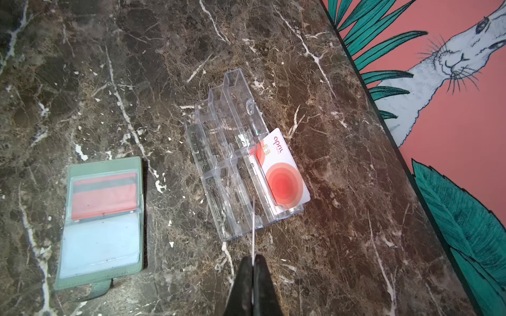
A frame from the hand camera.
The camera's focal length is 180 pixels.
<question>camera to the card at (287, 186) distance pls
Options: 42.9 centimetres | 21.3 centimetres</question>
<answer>21.3 centimetres</answer>
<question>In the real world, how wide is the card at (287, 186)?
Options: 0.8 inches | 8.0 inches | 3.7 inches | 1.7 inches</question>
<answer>1.7 inches</answer>
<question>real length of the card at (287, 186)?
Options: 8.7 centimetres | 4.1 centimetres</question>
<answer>8.7 centimetres</answer>
